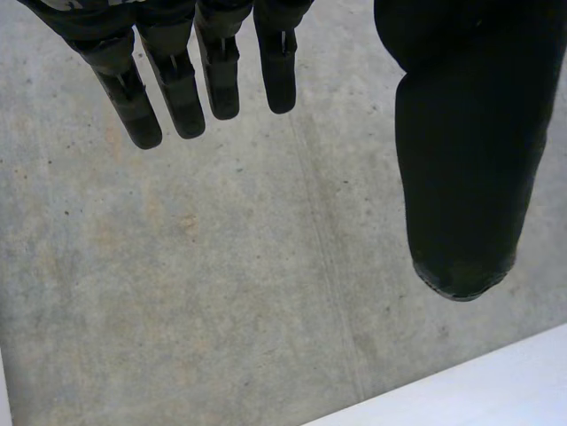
<question>is the spot at (208, 318) more distant from the lens than the spot at (395, 244)</question>
<answer>Nope</answer>
<question>Which one's nearer, the spot at (104, 373) or the spot at (366, 397)?</question>
<answer>The spot at (104, 373)</answer>
<question>The spot at (554, 130) or the spot at (260, 400), farther from camera?</question>
<answer>The spot at (554, 130)</answer>
<question>Find the distance between the spot at (204, 209) and the camera. (Unit: inches)</question>
<answer>25.5 in</answer>
<question>how far is the spot at (204, 209) from the spot at (260, 400) in real life
(Unit: inches)</question>
<answer>14.3 in</answer>
<question>Measure the spot at (554, 130) to the spot at (395, 244), straight line. (Unit: inches)</question>
<answer>21.9 in</answer>
